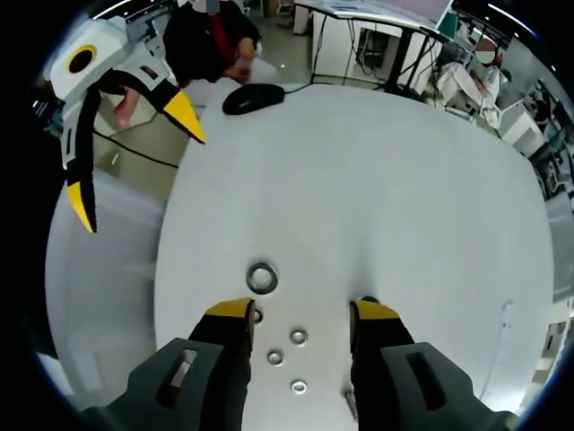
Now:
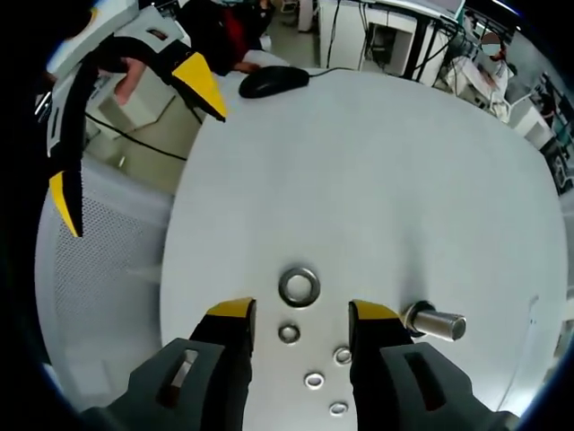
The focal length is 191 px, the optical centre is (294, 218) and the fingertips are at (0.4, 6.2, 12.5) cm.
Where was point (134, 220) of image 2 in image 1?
[132, 222]
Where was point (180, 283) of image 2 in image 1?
[170, 278]
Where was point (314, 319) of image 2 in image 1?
[274, 304]
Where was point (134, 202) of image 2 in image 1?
[131, 206]
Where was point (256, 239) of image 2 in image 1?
[232, 240]
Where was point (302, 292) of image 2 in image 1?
[264, 282]
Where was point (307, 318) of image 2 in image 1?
[268, 303]
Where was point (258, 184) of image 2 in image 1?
[235, 194]
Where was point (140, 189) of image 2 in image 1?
[137, 195]
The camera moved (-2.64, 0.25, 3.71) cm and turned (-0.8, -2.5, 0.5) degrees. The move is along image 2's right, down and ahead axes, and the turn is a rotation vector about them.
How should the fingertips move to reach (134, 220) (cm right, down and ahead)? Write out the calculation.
In image 1: (132, 222)
Lens distortion: too large to triangulate
Depth by eye ≈ 16.3 cm
Right of the camera ≈ -18.4 cm
Down from the camera ≈ 0.2 cm
Offset = (right, down, depth) − fingertips = (-18.4, 0.2, 16.3) − (0.4, 6.2, 12.5) = (-18.8, -6.0, 3.8) cm
Between the fingers? no
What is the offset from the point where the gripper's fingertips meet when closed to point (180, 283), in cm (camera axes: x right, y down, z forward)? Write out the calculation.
In image 1: (170, 278)
Lens distortion: too large to triangulate
Depth by eye ≈ 16.3 cm
Right of the camera ≈ -11.7 cm
Down from the camera ≈ 6.6 cm
Offset = (right, down, depth) − fingertips = (-11.7, 6.6, 16.3) − (0.4, 6.2, 12.5) = (-12.1, 0.4, 3.8) cm
Between the fingers? no
